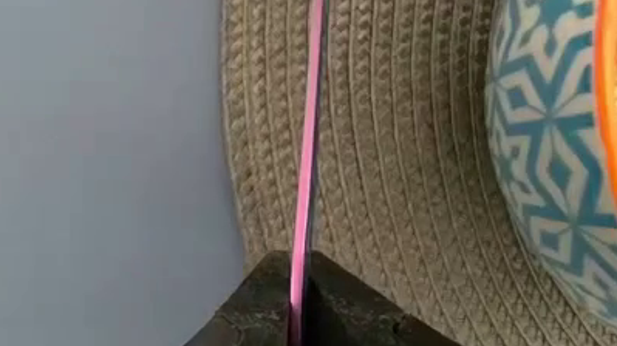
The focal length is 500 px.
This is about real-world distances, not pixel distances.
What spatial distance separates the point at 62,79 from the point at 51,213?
0.093 feet

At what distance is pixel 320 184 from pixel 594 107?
0.06m

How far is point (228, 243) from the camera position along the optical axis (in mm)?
112

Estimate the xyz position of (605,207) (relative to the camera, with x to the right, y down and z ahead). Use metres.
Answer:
(0.043, 0.005, 0.079)

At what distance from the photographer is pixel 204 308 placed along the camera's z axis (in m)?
0.11

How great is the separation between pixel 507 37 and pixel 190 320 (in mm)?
86

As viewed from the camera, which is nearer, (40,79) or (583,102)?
(583,102)

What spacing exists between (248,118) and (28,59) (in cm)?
4.8

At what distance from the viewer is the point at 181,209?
108 mm

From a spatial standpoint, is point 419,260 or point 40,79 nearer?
point 40,79

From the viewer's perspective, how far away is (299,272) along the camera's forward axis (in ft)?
0.32

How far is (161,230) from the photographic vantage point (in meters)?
0.11

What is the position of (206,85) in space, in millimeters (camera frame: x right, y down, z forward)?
(-23, -19, 110)

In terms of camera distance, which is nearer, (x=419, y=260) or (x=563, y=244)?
(x=563, y=244)

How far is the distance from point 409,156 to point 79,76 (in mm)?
79

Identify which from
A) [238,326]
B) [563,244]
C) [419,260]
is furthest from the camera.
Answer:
[419,260]

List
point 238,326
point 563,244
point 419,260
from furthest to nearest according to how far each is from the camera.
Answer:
point 419,260
point 563,244
point 238,326

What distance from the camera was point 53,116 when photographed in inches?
3.92

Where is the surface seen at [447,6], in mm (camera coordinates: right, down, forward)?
(33, -40, 127)

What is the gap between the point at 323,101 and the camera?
0.393ft

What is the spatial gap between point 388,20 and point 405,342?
0.08 meters

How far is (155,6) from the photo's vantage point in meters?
0.11

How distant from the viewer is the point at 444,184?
128mm
